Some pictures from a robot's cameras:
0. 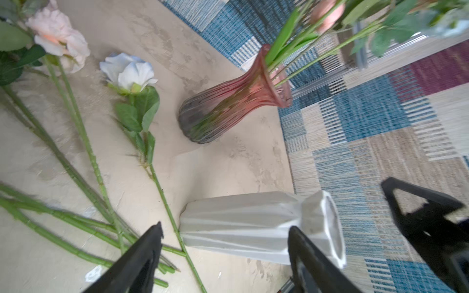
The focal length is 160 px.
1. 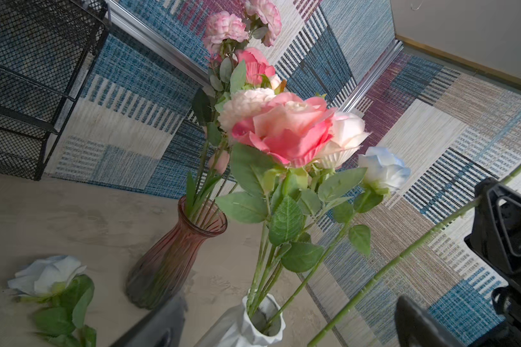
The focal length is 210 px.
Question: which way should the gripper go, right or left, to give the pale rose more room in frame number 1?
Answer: Left

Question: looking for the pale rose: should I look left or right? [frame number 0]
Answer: Left

